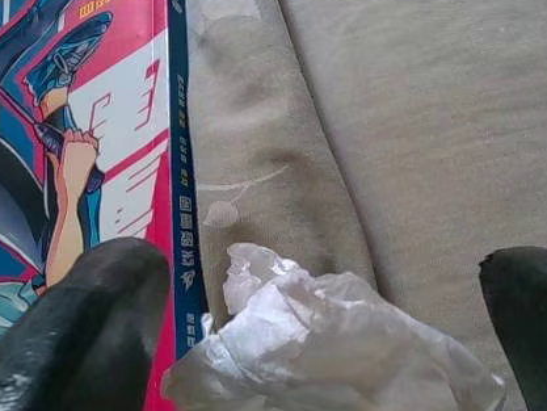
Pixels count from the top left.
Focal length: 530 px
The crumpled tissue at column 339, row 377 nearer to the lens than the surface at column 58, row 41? Yes.
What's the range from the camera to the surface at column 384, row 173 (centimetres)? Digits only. 16.4
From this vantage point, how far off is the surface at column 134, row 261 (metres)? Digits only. 0.088
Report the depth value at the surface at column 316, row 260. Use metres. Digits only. 0.145
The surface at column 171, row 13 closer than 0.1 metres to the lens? No.
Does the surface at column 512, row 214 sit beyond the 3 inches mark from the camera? Yes.
